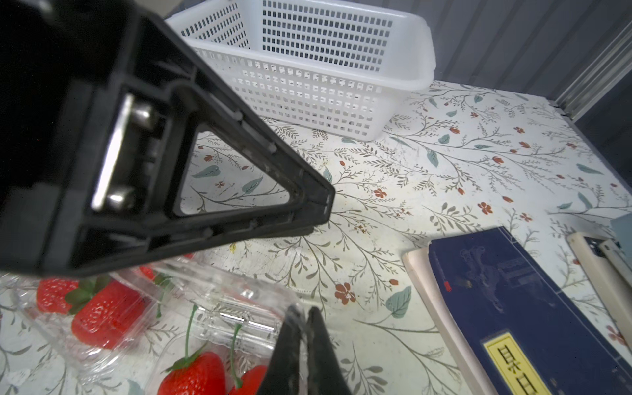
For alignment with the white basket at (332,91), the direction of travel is right.
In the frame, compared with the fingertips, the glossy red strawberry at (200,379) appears lower.
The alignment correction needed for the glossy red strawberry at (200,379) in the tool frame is 0.067m left and 0.073m down.
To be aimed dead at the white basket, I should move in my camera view up.
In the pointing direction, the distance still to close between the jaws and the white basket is 0.223m.
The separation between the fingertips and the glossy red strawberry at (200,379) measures 0.100m.
